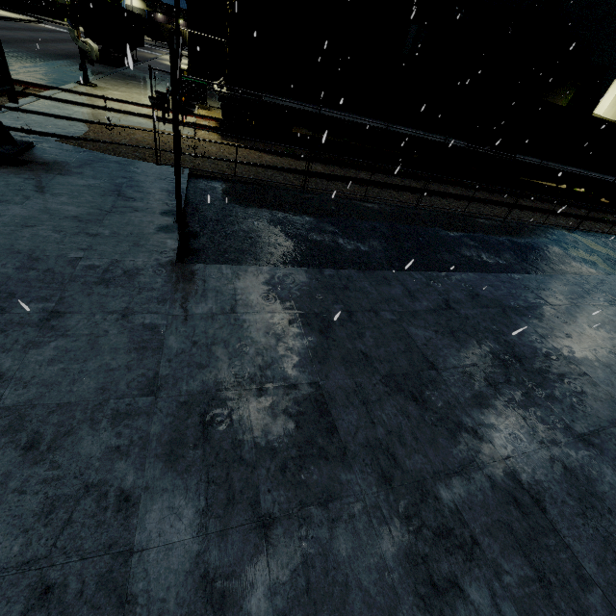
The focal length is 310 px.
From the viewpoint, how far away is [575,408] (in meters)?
4.24

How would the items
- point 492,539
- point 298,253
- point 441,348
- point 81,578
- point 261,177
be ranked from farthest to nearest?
point 261,177
point 298,253
point 441,348
point 492,539
point 81,578

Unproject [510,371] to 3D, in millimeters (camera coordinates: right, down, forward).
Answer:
(3012, 937, 4578)

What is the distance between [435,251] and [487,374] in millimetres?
5032

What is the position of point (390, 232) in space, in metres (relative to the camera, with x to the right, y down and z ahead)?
(2.30, -2.11, 8.59)

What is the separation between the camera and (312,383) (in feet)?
11.8

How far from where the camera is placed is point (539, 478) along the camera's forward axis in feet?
10.7

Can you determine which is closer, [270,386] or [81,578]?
[81,578]

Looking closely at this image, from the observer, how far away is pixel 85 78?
46.2ft

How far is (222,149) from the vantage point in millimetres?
10469

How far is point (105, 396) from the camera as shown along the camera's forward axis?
2943mm

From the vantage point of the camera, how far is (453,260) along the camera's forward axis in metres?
8.54

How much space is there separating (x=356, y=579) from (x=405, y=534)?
559 millimetres

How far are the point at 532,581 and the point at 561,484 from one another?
1203 millimetres

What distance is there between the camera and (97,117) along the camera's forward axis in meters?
10.4

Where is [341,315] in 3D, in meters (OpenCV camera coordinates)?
(0.51, 0.11, 4.74)

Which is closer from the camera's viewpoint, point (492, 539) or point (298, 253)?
point (492, 539)

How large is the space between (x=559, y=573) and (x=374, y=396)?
2.07 metres

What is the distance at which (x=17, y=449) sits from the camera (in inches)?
96.3

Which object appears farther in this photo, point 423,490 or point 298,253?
point 298,253

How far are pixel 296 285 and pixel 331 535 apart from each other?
347 cm

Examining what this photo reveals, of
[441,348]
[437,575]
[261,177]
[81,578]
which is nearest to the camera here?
[81,578]

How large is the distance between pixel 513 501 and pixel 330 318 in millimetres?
2903
